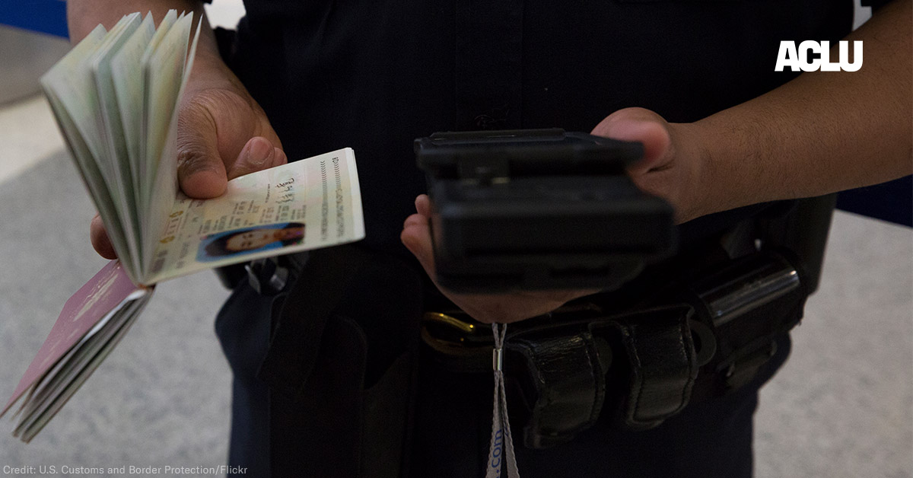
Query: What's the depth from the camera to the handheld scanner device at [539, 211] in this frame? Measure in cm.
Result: Depth: 50.0 centimeters.
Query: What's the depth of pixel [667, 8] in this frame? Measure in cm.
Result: Depth: 74.4 centimeters.
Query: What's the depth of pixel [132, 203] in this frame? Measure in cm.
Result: Depth: 58.0 centimeters.
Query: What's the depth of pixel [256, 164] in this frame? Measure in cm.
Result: Depth: 72.6 centimeters.
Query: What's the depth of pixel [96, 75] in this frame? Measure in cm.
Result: Depth: 54.2 centimeters.
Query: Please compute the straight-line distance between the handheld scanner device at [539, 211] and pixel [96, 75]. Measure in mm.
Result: roughly 274 millimeters
